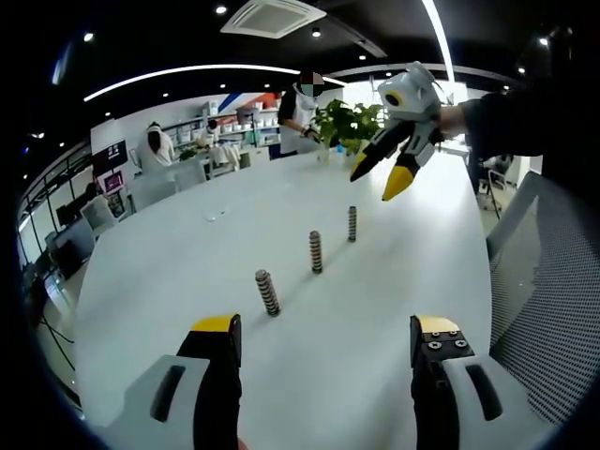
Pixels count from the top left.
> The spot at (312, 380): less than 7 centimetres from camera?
No
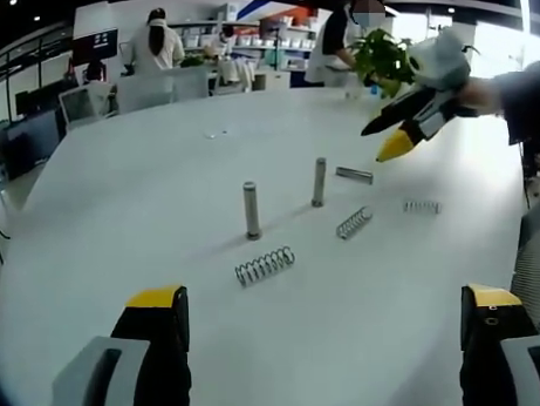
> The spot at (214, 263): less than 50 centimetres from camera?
Yes
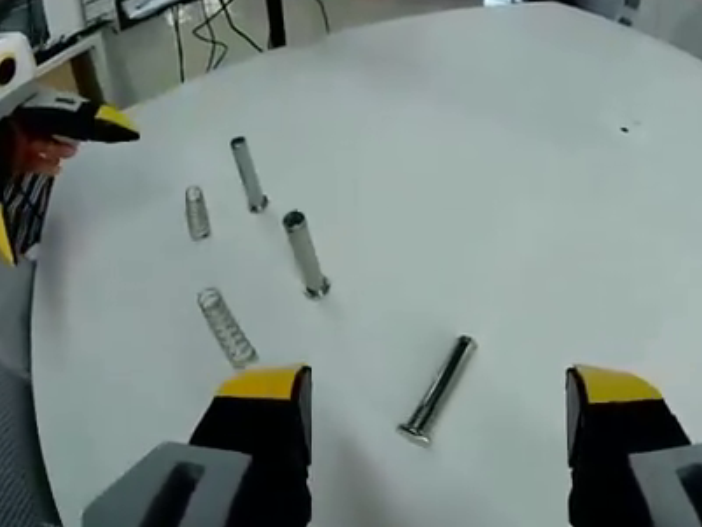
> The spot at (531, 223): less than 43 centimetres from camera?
Yes
